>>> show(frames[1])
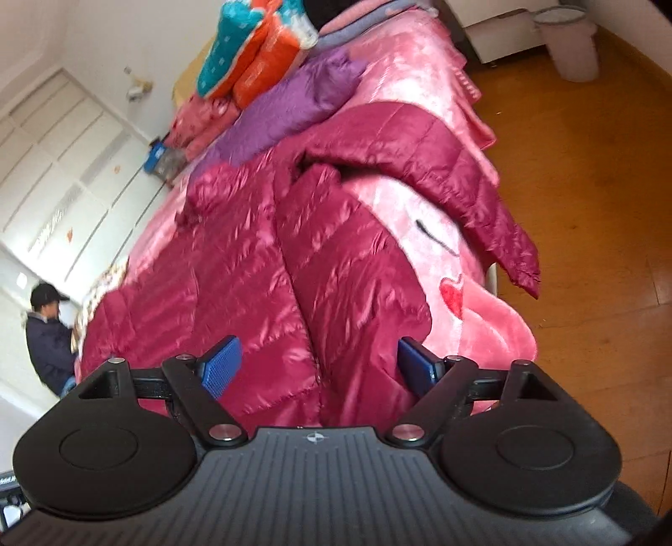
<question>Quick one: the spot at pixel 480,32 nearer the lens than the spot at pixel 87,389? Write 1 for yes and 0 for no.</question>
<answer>0</answer>
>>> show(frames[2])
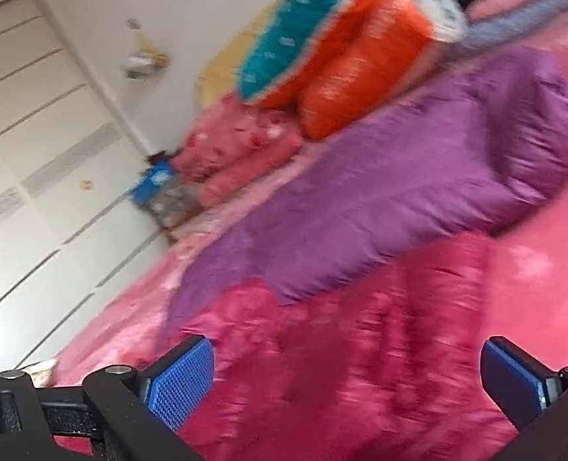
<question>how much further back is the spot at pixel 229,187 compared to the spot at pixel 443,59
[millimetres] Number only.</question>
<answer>601</answer>
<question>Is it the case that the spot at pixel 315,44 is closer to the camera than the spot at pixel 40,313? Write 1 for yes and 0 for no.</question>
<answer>1</answer>
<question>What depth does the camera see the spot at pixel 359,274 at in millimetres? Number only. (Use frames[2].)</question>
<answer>389</answer>
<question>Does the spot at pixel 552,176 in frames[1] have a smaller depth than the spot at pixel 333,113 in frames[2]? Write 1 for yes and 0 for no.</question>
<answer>1</answer>
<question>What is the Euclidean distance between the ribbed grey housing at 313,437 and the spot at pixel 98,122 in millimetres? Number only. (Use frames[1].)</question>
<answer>3334</answer>
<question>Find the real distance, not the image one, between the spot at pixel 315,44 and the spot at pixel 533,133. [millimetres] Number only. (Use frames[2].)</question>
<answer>891</answer>
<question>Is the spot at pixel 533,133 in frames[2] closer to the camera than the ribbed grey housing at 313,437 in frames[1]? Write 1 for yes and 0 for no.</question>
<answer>0</answer>
